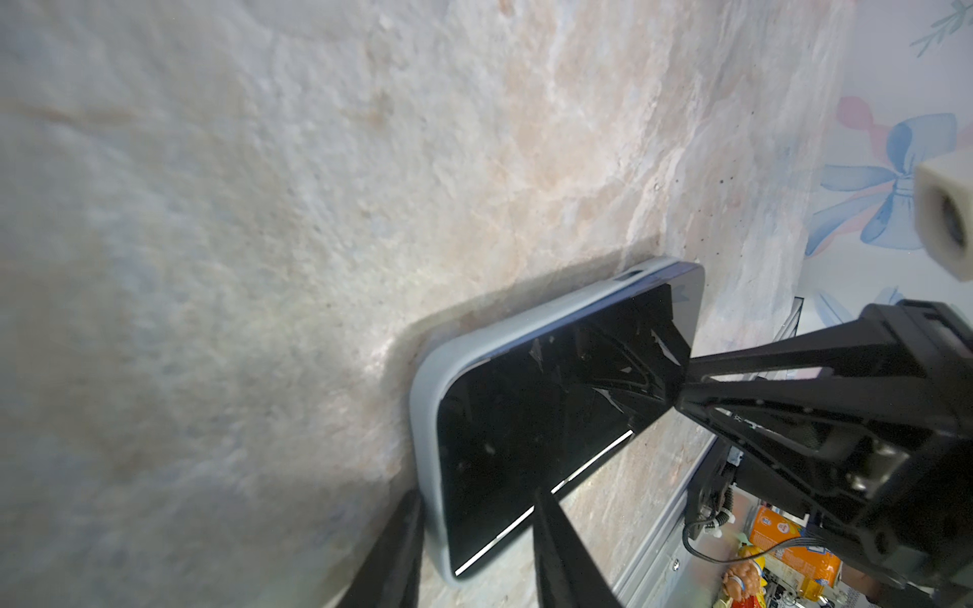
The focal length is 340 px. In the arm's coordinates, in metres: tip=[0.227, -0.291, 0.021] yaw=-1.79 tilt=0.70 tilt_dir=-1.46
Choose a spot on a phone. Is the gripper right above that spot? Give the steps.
Phone: pixel (515, 427)
Spot straight below the gripper: (474, 508)
Error right in the image ≈ 0.014 m
Error up in the image ≈ 0.019 m
Image right, in the arm's axes = (cos(yaw), sin(yaw)) = (cos(-1.79), sin(-1.79)) = (-0.217, -0.976)
Image up, in the arm's axes = (-sin(yaw), cos(yaw)) = (0.976, -0.217)
Move = error right · image right + error up · image up = 0.014 · (-0.217, -0.976) + 0.019 · (0.976, -0.217) = (0.016, -0.018) m
Target = tip + move = (0.227, -0.291) + (0.016, -0.018) = (0.243, -0.309) m
Length of the move = √(0.016² + (-0.018)²) = 0.024 m
Lined up (within 0.02 m)? 0.024 ≥ 0.02, so no
